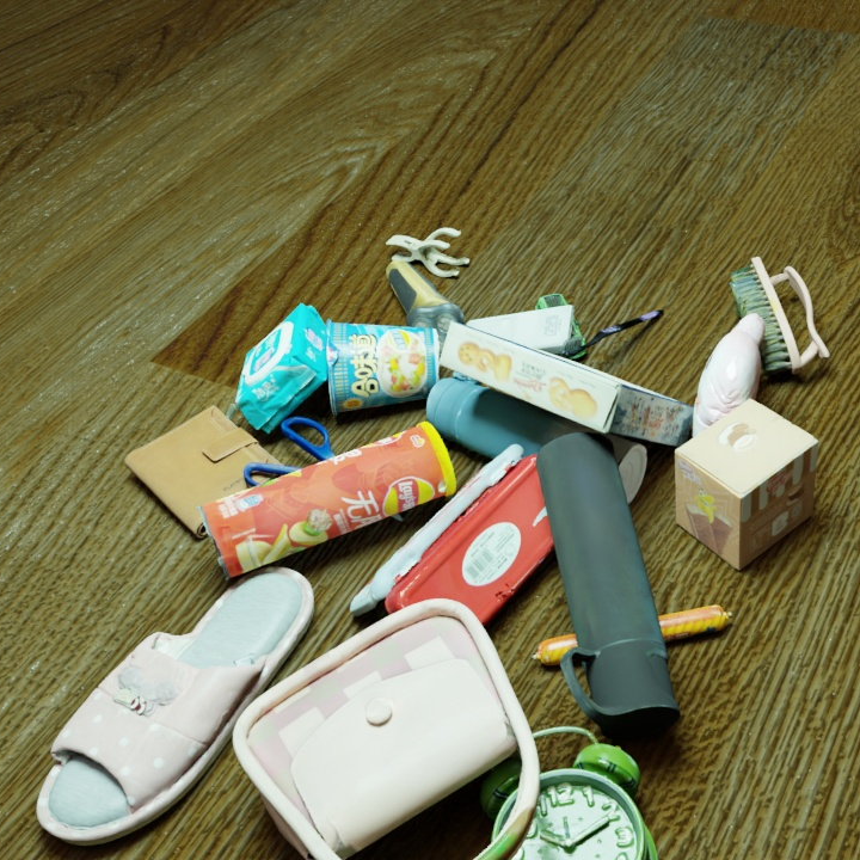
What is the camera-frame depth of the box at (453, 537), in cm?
94.5
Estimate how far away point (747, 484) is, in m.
0.90
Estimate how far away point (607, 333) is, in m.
1.11
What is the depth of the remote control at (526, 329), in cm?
114.1
